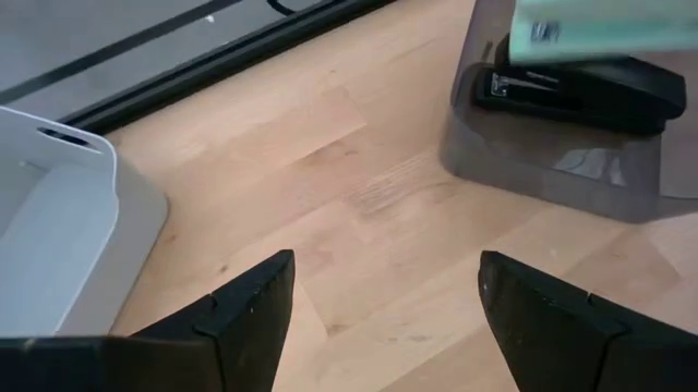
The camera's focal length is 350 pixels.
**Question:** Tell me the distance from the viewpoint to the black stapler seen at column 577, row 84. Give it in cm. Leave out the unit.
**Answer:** 26.3

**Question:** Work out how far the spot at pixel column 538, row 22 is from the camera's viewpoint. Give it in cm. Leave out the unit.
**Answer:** 25.5

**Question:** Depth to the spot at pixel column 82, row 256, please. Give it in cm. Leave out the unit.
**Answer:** 27.9

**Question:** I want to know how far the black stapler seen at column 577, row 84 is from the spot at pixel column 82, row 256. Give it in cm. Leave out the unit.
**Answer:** 40.7

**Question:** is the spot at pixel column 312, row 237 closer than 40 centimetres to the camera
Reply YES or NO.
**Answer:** YES

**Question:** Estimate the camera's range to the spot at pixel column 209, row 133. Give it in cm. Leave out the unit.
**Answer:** 31.6

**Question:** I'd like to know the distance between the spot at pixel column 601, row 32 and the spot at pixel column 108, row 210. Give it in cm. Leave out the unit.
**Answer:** 39.9

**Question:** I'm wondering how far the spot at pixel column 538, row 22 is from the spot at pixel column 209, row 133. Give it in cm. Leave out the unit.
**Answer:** 27.9

